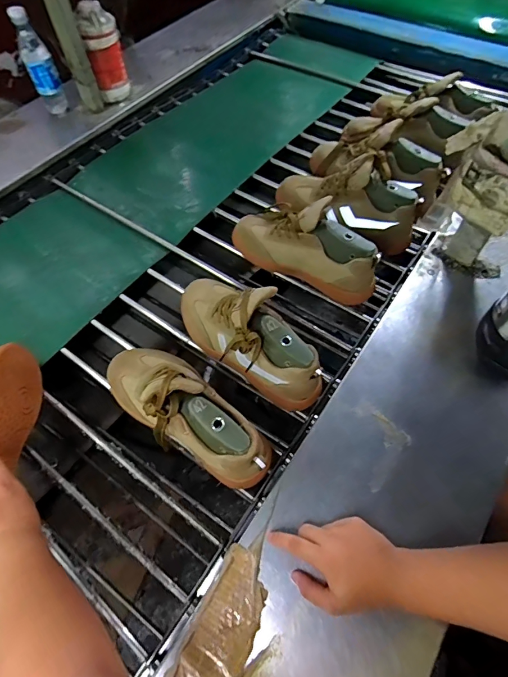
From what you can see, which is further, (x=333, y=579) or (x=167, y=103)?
(x=167, y=103)

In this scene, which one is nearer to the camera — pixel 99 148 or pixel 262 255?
pixel 262 255

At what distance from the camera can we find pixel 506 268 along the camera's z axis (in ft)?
2.225

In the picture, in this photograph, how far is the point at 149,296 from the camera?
109.0 centimetres

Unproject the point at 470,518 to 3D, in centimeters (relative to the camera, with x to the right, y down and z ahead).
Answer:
(27.1, 22.5, 48.0)

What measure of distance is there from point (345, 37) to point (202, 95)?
2.000 ft

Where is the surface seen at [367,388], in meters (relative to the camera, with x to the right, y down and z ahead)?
(0.169, 0.075, 0.573)

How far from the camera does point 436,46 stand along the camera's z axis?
1.146m

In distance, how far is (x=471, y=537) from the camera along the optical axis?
46.6 centimetres

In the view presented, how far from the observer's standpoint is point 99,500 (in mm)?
1132

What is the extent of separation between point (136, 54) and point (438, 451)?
1.323 metres

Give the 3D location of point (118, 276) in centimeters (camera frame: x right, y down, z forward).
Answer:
(-26.0, -12.0, 74.1)

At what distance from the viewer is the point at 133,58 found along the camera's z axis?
3.684ft

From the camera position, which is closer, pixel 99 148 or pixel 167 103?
pixel 99 148

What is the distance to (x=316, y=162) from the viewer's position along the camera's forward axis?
847 mm

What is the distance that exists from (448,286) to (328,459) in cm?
38.0

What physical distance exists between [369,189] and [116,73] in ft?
2.374

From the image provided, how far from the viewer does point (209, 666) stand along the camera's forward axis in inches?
16.03

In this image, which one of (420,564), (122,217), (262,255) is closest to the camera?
(420,564)

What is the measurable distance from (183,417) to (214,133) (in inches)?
33.28

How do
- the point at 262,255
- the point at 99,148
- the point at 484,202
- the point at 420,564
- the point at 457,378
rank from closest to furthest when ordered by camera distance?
the point at 420,564
the point at 484,202
the point at 457,378
the point at 262,255
the point at 99,148

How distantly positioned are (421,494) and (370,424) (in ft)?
0.348

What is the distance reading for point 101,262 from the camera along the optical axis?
762mm
